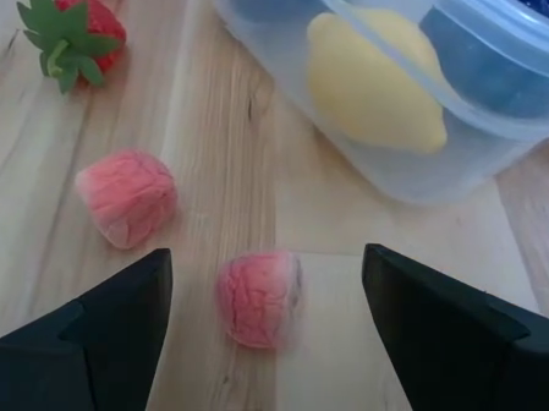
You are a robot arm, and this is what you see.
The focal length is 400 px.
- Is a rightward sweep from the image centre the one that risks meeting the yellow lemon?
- yes
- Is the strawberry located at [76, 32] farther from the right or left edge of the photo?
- right
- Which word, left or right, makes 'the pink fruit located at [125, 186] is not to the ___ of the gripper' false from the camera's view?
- left
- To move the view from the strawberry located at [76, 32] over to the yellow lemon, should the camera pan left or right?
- right
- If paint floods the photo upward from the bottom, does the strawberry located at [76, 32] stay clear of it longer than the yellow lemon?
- yes
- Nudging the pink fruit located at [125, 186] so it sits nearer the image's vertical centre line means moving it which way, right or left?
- right
